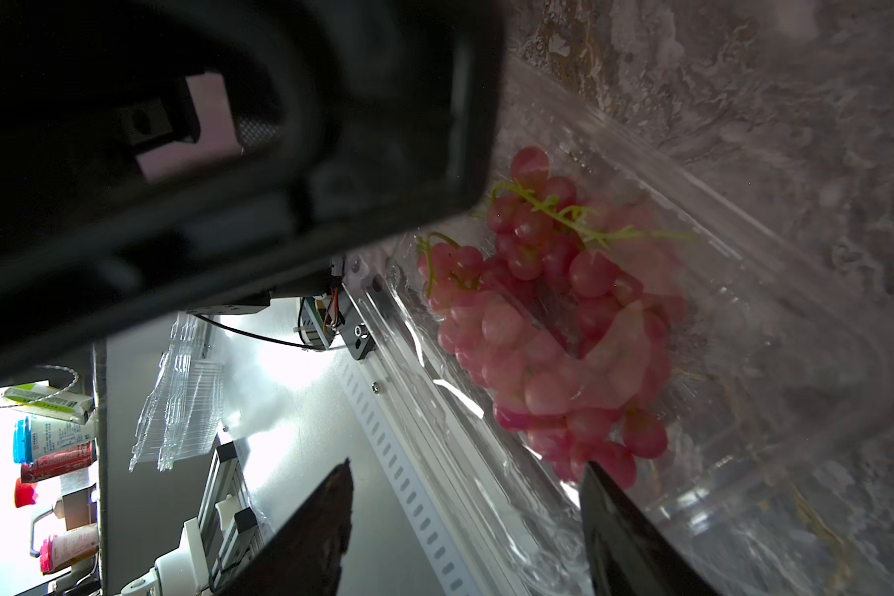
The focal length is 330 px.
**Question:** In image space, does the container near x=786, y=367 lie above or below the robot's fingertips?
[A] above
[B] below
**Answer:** [A]

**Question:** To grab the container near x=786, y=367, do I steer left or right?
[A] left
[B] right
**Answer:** [B]

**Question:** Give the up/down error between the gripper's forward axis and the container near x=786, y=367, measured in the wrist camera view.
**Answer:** up by 3 millimeters

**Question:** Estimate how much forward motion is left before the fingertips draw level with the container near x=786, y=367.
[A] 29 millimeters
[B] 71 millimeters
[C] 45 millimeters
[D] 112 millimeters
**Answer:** [C]

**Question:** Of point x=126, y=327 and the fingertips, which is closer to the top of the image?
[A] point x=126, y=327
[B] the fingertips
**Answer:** [A]

